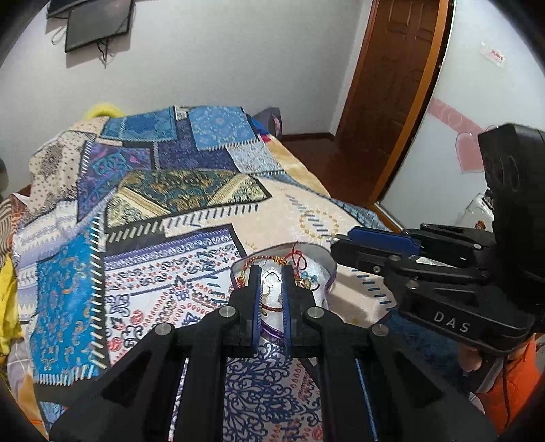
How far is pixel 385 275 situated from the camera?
0.349 feet

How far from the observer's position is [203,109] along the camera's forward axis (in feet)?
2.04

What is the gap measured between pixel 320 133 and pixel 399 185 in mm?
1244

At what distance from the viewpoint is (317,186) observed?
1.823 feet

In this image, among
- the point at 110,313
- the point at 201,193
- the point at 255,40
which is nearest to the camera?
the point at 110,313

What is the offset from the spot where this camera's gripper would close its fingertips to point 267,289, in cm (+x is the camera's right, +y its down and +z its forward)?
(-0.4, 2.9, 5.3)

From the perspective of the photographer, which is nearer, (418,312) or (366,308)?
(418,312)

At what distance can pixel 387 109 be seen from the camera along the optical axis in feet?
4.72

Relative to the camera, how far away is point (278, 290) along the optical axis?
0.600ft

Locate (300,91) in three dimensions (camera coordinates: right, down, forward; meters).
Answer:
(0.242, -1.098, 1.556)

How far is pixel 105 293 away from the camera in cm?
15.8

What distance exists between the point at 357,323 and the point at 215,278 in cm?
15.2

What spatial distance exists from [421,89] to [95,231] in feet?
4.20

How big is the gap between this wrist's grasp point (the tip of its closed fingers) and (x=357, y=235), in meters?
0.07

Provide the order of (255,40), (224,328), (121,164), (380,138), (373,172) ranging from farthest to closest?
(373,172) > (380,138) > (255,40) > (121,164) > (224,328)

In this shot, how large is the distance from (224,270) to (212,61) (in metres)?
1.36

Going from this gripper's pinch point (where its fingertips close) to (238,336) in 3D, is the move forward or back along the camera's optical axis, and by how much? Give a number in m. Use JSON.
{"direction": "back", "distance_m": 0.061}

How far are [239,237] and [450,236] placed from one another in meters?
0.22

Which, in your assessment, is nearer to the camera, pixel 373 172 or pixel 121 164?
pixel 121 164

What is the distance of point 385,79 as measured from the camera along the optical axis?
1.33 meters

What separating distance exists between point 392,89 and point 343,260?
189.6cm

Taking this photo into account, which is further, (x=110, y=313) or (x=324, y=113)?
(x=324, y=113)

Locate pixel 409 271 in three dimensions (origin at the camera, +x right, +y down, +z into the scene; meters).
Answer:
(0.074, 0.028, 0.094)

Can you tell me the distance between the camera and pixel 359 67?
1474 millimetres

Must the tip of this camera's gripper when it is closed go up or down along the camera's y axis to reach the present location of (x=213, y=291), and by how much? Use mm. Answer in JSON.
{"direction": "down", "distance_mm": 39}

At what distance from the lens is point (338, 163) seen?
182.4 cm

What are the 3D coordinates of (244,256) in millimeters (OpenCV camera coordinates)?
(-32, 42, 233)
